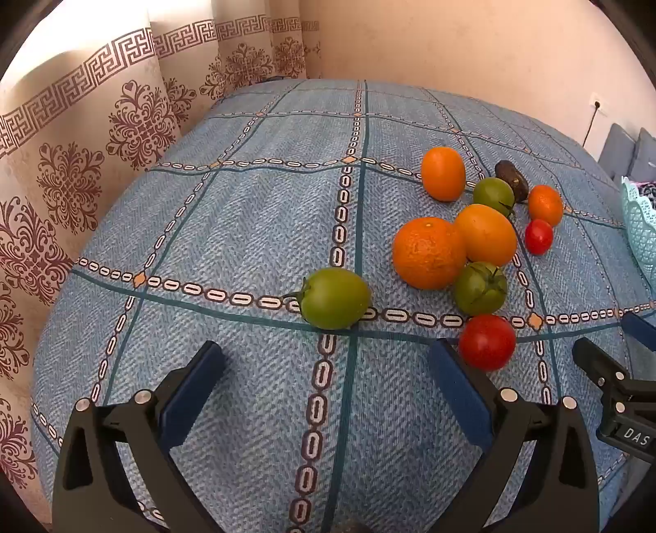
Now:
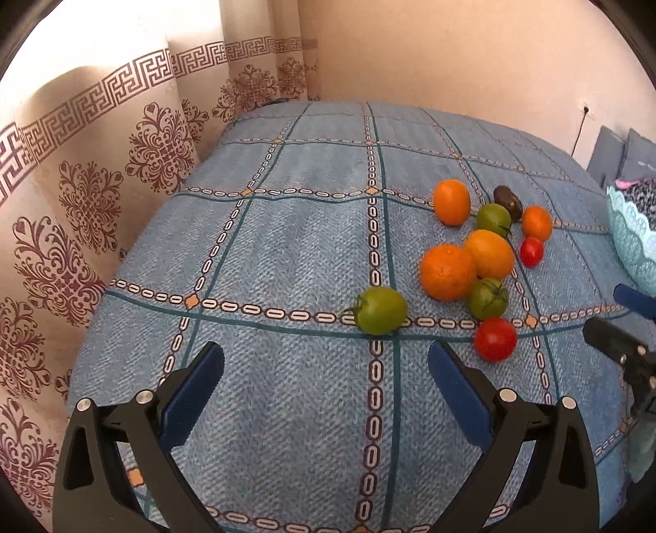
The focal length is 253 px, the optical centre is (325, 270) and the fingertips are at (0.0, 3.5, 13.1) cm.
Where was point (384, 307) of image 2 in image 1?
[339, 293]
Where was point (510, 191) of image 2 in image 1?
[514, 167]
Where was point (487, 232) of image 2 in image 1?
[484, 207]
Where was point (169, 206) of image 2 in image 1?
[138, 182]
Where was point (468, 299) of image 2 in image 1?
[455, 287]
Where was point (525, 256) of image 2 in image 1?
[531, 240]
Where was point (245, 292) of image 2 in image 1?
[189, 270]
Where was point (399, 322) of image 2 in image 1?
[360, 313]
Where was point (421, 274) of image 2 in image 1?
[394, 253]
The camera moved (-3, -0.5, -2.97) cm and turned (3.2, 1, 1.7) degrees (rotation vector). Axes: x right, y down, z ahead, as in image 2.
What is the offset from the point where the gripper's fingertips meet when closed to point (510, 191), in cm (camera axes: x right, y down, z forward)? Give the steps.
Same point in image 1: (514, 167)
Lens distortion: too large to triangulate
Depth ≈ 20.9 cm
Right of the camera ≈ 20.0 cm
Down from the camera ≈ -8.6 cm
From the fingertips = (right, down, depth) - fingertips = (20.0, -8.6, 20.9) - (0.0, 3.5, 13.1) = (20.0, -12.1, 7.8) cm
If I closed now, would that point be between the fingertips? no
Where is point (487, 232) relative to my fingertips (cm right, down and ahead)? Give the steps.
Same point in image 1: (484, 207)
Lens distortion: too large to triangulate
Depth ≈ 16.3 cm
Right of the camera ≈ 12.4 cm
Down from the camera ≈ -3.0 cm
From the fingertips = (right, down, depth) - fingertips = (12.4, -3.0, 16.3) - (0.0, 3.5, 13.1) = (12.4, -6.5, 3.2) cm
If I closed now, would that point be between the fingertips? no
